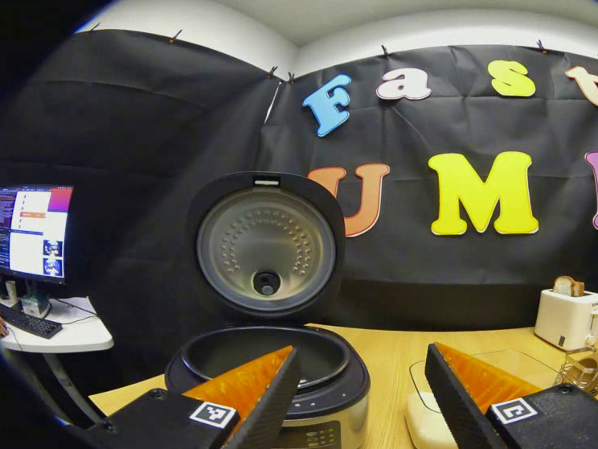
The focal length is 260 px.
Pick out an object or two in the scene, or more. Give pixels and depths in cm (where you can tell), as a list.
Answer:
- rice cooker (303,401): 17.6 cm
- monitor (27,232)
- holder (583,369)

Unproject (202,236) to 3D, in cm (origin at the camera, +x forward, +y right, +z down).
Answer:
(33.7, -13.6, 1.7)

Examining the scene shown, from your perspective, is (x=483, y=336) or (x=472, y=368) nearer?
(x=472, y=368)

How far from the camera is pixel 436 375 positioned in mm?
98

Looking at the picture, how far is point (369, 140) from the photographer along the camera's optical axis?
2.787 ft

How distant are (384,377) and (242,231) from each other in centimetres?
42.9

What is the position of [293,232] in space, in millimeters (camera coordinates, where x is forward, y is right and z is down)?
(348, -7, 12)

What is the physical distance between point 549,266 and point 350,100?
989mm

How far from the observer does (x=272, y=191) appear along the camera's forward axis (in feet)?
1.043

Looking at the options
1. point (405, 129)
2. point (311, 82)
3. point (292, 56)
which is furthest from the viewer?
point (292, 56)

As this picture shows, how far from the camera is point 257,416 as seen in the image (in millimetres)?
70

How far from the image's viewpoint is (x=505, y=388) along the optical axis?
5.7 centimetres

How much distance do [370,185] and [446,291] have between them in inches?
18.16

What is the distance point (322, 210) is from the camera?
0.326 meters

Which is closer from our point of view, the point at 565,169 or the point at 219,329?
the point at 219,329

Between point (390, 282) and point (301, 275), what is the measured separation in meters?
0.456

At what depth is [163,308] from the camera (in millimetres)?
847

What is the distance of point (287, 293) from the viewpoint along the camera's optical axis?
1.219ft
